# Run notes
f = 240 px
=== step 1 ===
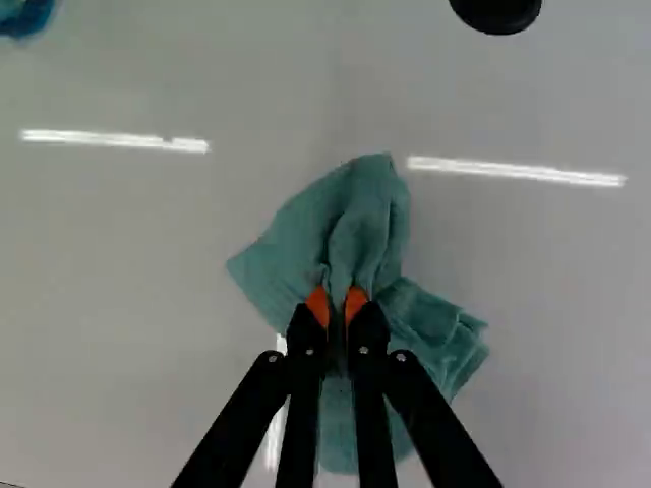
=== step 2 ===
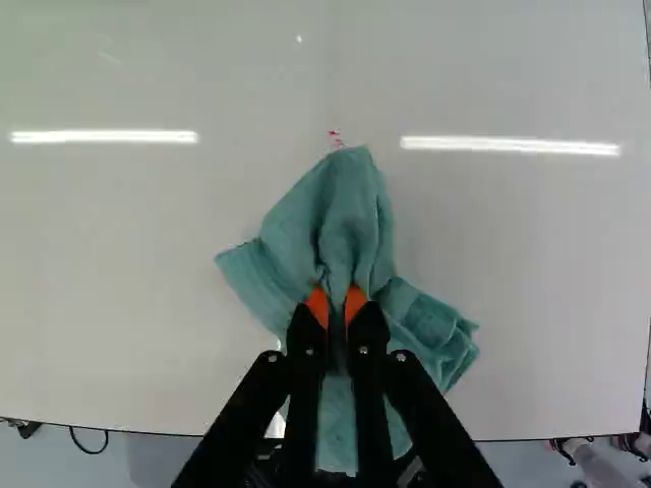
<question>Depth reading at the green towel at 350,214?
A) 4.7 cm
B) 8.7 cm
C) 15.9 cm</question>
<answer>C)</answer>
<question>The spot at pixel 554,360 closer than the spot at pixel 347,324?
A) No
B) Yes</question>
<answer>A)</answer>
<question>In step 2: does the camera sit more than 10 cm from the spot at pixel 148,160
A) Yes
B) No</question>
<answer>A)</answer>
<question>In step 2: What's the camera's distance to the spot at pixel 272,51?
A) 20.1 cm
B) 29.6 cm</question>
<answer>A)</answer>
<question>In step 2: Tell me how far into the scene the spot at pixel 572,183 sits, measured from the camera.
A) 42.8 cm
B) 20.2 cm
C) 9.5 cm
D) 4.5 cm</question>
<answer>B)</answer>
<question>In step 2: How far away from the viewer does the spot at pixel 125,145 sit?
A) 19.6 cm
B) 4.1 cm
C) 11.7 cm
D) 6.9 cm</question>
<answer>A)</answer>
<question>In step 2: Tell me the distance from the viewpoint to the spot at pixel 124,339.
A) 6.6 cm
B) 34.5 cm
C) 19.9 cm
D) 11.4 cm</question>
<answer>C)</answer>
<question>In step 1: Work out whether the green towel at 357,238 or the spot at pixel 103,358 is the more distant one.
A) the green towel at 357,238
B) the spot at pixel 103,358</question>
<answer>B)</answer>
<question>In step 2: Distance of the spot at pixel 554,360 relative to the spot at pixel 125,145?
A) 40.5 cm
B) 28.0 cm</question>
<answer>A)</answer>
